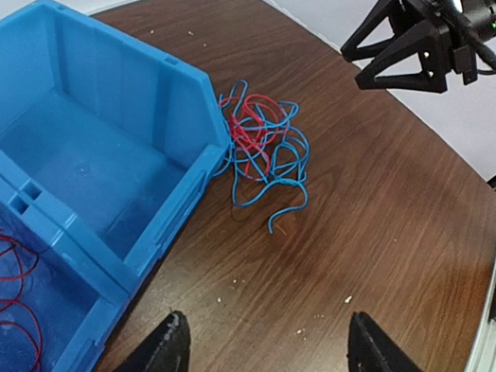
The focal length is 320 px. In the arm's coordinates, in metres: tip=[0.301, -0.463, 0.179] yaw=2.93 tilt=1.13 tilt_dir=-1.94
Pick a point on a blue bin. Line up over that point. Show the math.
Blue bin: at (100, 126)
Spot straight below the gripper: (204, 358)
Gap right in the picture ≈ -0.135 m
Gap up in the picture ≈ 0.202 m
Picture right, in the arm's axes = (cos(yaw), sin(yaw)) = (cos(2.93), sin(2.93)) = (-0.978, 0.210)
Picture up, in the arm's axes = (-sin(yaw), cos(yaw)) = (-0.210, -0.978)
Move = gap right × picture right + gap up × picture up = -0.135 × (-0.978, 0.210) + 0.202 × (-0.210, -0.978) = (0.090, -0.226) m
Goal = tip + move = (0.301, -0.463) + (0.090, -0.226) = (0.391, -0.689) m
Length of the move = √(0.090² + (-0.226)²) = 0.243 m
Lined up already (within 0.02 m)? 0.243 ≥ 0.02, so no
